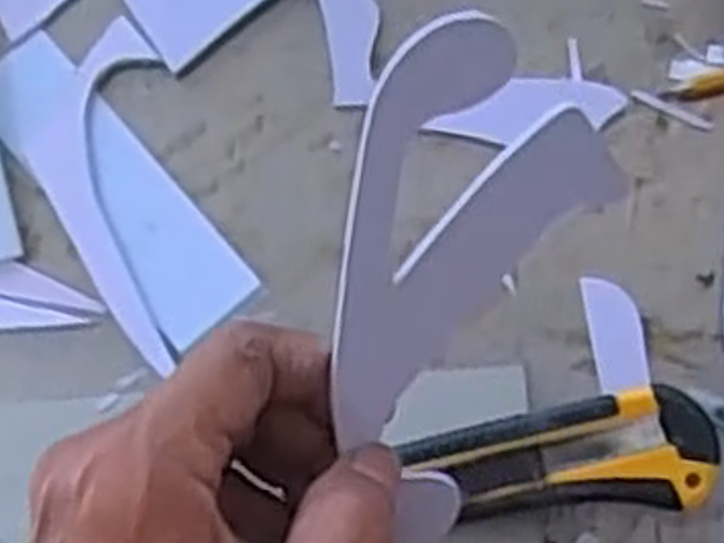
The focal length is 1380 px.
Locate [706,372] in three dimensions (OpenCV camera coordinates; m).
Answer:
(0.124, 0.036, 0.489)

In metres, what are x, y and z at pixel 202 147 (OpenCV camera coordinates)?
(-0.059, -0.046, 0.521)

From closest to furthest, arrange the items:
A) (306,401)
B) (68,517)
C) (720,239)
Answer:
(68,517) < (306,401) < (720,239)

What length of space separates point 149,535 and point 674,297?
252 mm

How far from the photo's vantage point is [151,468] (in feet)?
1.014

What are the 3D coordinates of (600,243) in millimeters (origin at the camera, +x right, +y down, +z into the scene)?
(87, -10, 499)

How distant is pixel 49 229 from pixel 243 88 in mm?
89

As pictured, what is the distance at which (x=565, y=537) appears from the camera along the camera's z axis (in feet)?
1.589

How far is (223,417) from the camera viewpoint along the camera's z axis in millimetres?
323

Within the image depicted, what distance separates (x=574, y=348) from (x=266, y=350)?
0.621 feet

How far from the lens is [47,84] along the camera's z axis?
1.723 ft

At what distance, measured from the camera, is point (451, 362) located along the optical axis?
0.495 m

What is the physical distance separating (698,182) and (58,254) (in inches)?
9.37

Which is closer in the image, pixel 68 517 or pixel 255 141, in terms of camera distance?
pixel 68 517

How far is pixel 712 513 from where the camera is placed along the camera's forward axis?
480 mm

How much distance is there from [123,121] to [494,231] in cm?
22.1

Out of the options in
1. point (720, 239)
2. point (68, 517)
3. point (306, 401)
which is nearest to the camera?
point (68, 517)

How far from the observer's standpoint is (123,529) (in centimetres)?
30.6

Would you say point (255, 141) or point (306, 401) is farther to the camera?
point (255, 141)

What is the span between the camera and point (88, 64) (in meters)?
0.528

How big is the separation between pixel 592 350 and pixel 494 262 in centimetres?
15.8

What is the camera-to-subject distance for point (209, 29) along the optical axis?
526 mm
